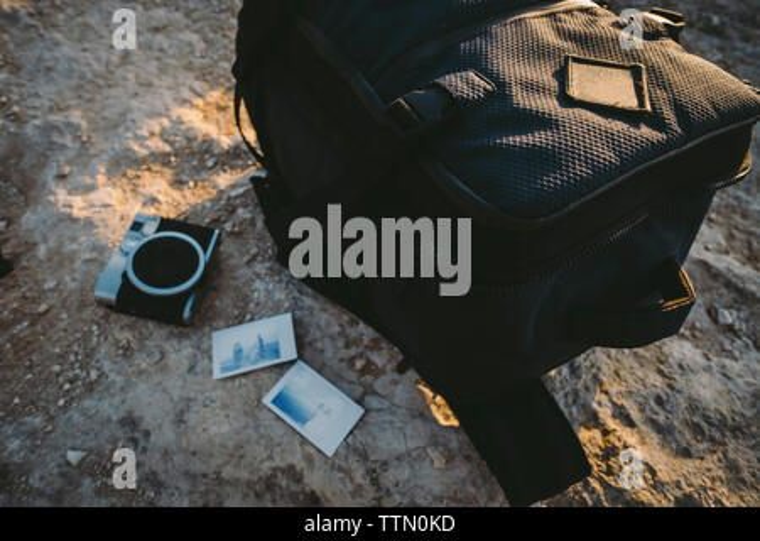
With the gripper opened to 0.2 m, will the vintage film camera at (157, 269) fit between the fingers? yes
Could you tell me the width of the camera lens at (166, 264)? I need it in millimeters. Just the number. 74
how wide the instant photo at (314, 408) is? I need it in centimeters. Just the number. 5.5
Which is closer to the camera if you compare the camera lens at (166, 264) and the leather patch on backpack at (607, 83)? leather patch on backpack
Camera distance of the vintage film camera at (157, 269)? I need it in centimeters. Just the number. 49.9
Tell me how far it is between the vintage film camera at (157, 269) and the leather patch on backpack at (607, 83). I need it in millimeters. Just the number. 417
